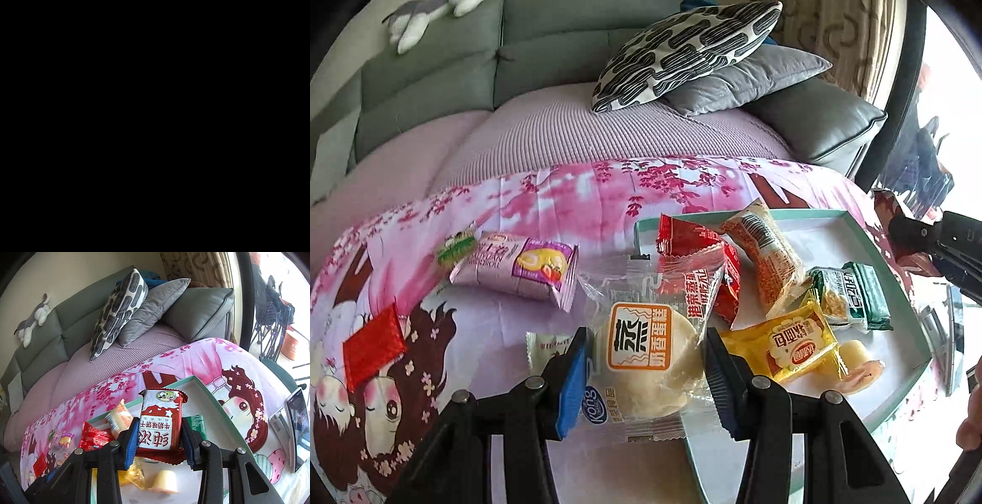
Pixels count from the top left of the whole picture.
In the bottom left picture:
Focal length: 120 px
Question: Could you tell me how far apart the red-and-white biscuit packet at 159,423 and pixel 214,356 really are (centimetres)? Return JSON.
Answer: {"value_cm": 29.7}

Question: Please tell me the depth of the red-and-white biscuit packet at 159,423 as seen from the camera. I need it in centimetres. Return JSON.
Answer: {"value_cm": 10.2}

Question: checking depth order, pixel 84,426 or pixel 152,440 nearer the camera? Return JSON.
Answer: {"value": "pixel 152,440"}

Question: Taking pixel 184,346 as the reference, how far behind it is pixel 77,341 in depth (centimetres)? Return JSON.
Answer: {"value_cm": 39.9}

